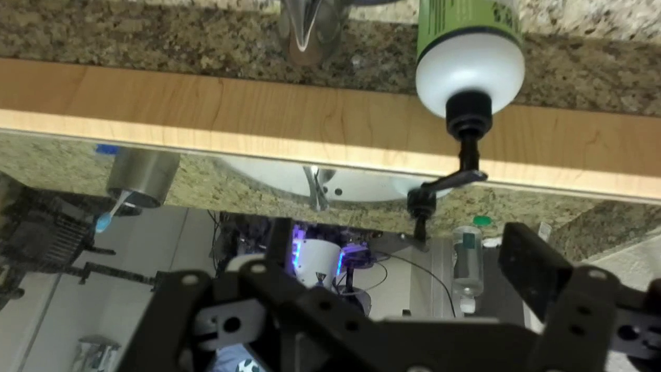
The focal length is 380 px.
Query: From this vantage point, how far off is pixel (185, 46)? Tell me briefly.
Result: Approximately 35.6 cm.
Query: I want the depth gap: how far behind pixel (155, 83) is pixel (51, 305)? Tell me briefly.
Result: Pixel (51, 305) is farther by 233.0 cm.
Query: Of pixel (266, 98) and pixel (177, 349), which is a longer way from the camera? Tell me briefly.
Result: That's pixel (266, 98).
